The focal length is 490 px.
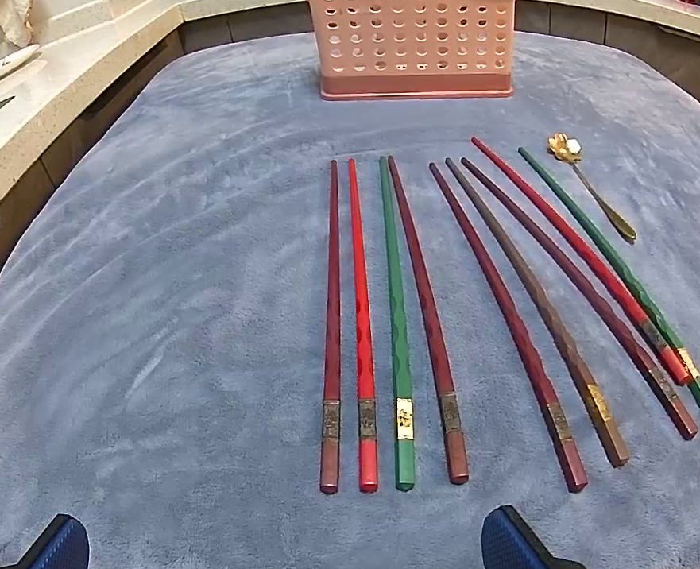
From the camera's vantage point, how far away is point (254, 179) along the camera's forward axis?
0.34m

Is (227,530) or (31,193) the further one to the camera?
(31,193)

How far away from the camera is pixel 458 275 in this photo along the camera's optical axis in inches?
10.34

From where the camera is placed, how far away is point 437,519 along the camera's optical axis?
170mm

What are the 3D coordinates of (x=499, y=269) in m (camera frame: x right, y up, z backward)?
(0.083, 0.011, -0.265)

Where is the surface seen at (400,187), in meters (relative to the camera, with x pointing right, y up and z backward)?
(0.034, 0.065, -0.323)

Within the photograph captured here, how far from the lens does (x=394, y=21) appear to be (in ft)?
1.28

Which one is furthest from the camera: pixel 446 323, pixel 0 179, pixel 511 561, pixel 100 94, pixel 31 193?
pixel 100 94

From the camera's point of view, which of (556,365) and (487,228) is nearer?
(556,365)

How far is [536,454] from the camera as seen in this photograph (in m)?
0.19

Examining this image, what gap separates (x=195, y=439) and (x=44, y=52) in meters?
0.88

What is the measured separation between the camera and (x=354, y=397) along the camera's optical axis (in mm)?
211

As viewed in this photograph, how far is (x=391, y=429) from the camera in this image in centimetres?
19.9

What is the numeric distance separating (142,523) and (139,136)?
379mm

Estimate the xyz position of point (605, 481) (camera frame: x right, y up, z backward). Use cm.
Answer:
(11.1, -7.7, -17.4)

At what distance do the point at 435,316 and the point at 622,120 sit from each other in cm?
34.2

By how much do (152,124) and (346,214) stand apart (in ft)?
0.89

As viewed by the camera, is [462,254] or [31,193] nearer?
[462,254]

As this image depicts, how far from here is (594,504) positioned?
16.8cm

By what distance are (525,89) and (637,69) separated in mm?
249

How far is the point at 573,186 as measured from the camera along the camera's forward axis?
32.6cm

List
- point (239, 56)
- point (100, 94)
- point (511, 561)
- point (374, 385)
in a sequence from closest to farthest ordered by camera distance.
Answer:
point (511, 561) → point (374, 385) → point (100, 94) → point (239, 56)

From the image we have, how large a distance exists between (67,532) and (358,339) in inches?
6.45
